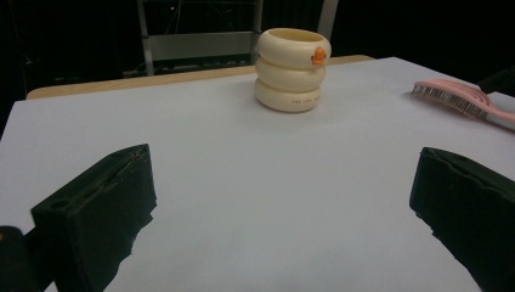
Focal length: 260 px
The hairbrush doesn't move. Which way, right or left, does the cup need to travel in the image to reach it?
A. right B. left
A. right

Is the cup too wide for gripper fingers that max out at 0.07 m?
A. Yes B. No
A. Yes

